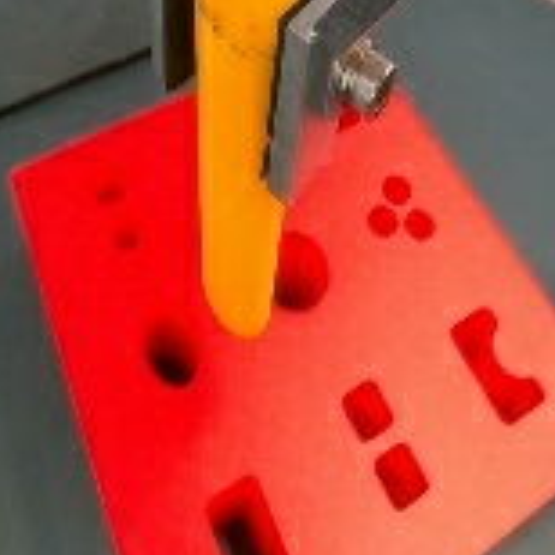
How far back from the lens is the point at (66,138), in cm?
around 36.6 centimeters
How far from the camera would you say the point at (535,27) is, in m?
around 0.482 meters
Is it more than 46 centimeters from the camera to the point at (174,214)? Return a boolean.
false
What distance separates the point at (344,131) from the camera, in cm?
around 33.4 centimeters
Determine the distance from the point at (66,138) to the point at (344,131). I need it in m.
around 0.184 meters
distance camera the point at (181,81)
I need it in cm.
around 15.2 centimeters
